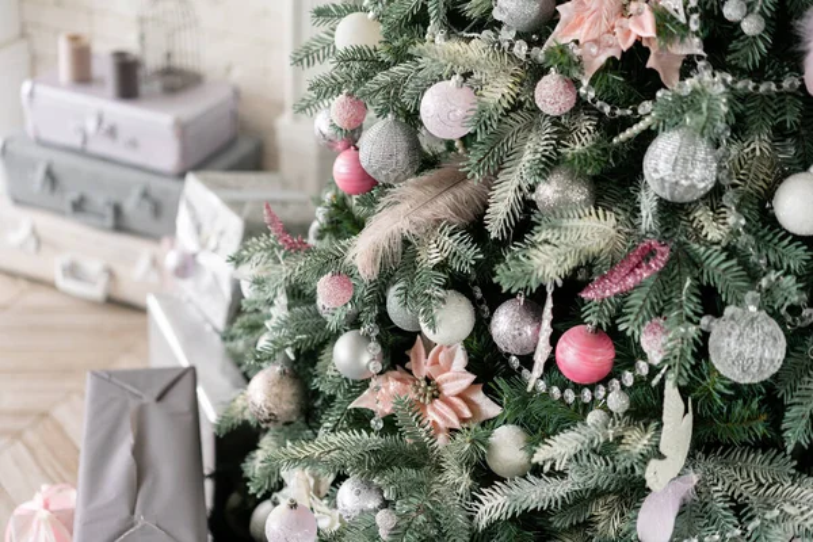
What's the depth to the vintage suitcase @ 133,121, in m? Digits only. 2.731
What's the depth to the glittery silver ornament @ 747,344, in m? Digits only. 1.425
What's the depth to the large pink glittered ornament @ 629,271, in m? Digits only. 1.484
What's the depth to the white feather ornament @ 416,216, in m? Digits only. 1.612
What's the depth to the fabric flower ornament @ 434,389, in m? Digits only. 1.718
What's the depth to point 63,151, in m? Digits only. 2.834
